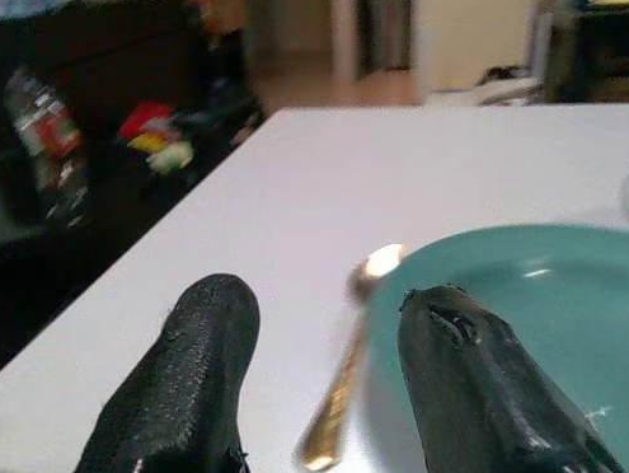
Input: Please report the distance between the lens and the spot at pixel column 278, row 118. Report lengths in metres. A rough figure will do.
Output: approx. 0.76 metres
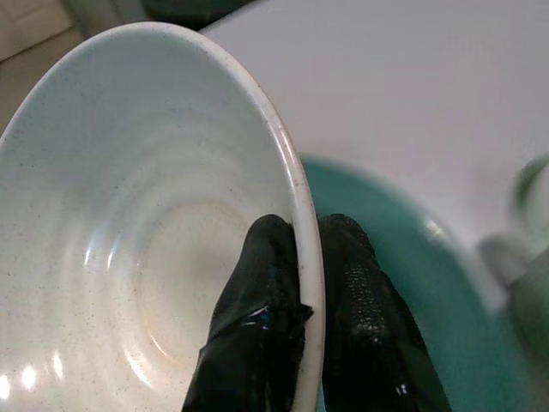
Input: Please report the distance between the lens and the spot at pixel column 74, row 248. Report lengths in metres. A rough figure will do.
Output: approx. 0.15 metres
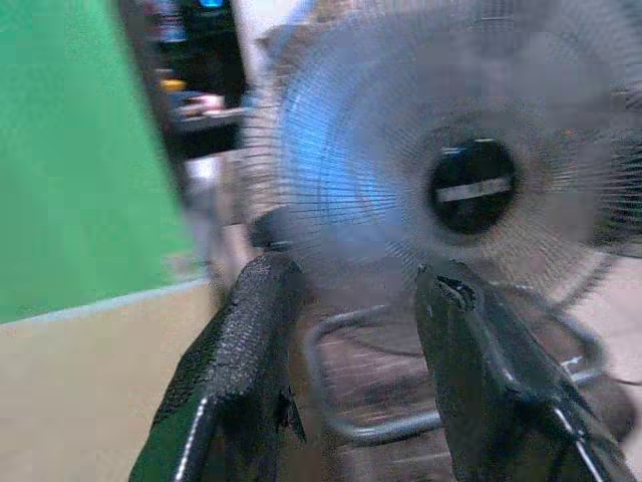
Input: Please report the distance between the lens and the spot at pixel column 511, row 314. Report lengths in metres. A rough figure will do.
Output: approx. 0.07 metres
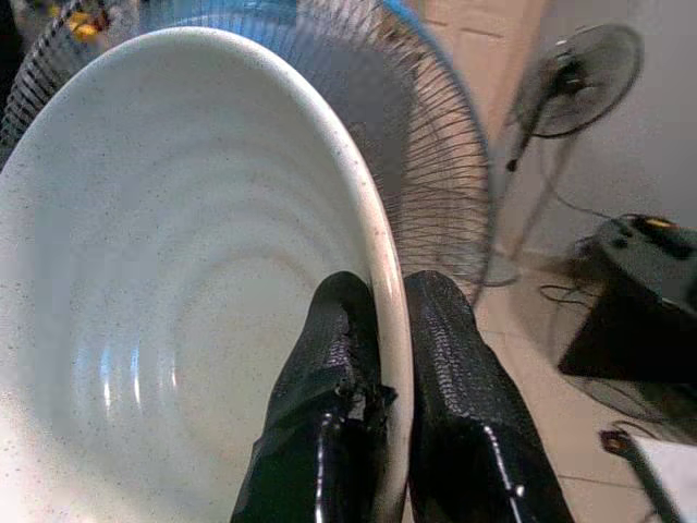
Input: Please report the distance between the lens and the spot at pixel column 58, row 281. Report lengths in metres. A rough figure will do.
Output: approx. 0.14 metres
